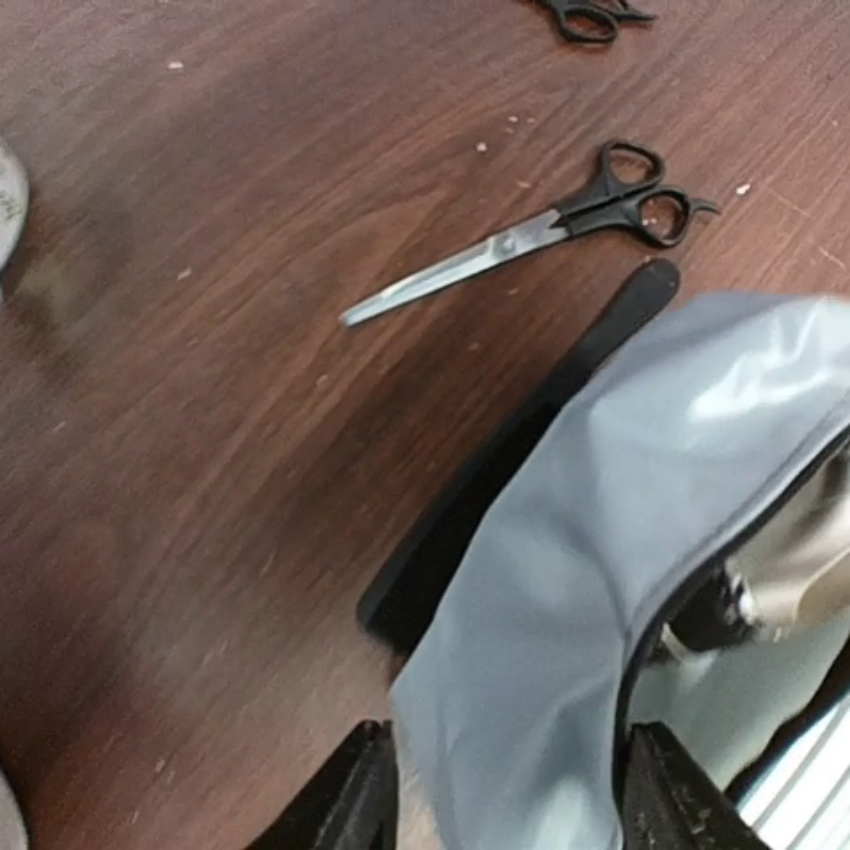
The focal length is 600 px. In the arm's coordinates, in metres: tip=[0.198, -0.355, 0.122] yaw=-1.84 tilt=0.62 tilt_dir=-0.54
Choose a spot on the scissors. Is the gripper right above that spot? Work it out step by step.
Scissors: at (586, 22)
Where the gripper would land: (451, 647)
Offset right in the image: about 0.057 m
Offset up in the image: about 0.292 m
Image right, in the arm's axes = (cos(yaw), sin(yaw)) = (cos(-1.84), sin(-1.84)) = (-0.266, -0.964)
Image up, in the arm's axes = (-sin(yaw), cos(yaw)) = (0.964, -0.266)
Move = offset right * image right + offset up * image up = 0.057 * (-0.266, -0.964) + 0.292 * (0.964, -0.266) = (0.266, -0.133) m
Target = tip + move = (0.198, -0.355) + (0.266, -0.133) = (0.464, -0.488) m
Length of the move = sqrt(0.266^2 + (-0.133)^2) = 0.297 m
Lined up (within 0.02 m)? 0.297 >= 0.02, so no
